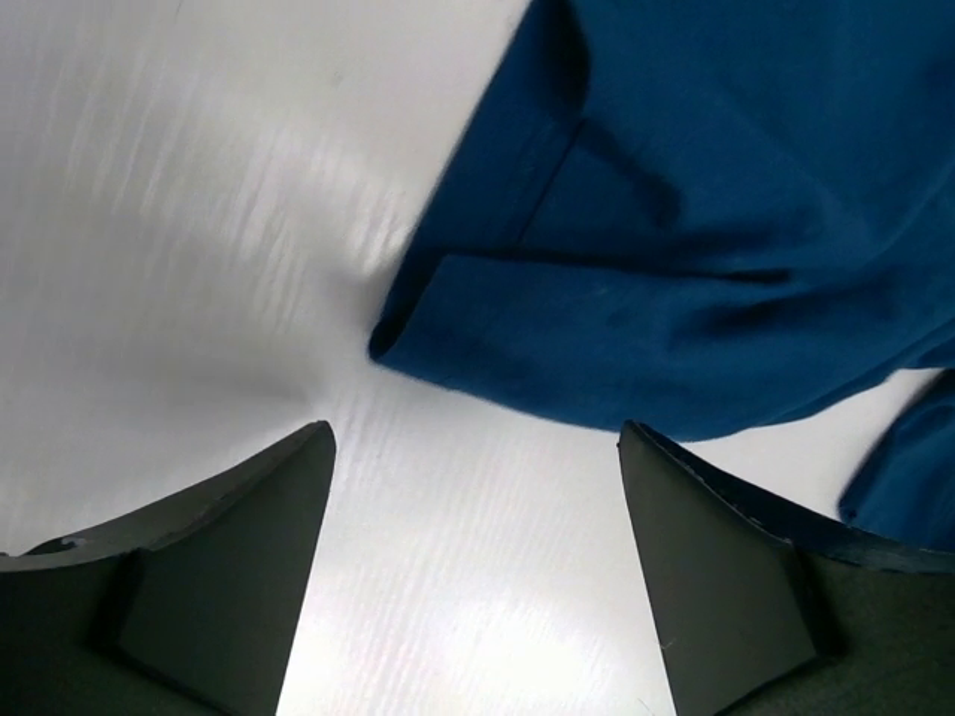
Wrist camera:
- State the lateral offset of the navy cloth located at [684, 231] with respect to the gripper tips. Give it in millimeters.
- 65 millimeters to the right
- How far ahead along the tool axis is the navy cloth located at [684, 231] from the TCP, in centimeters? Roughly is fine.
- roughly 7 centimeters
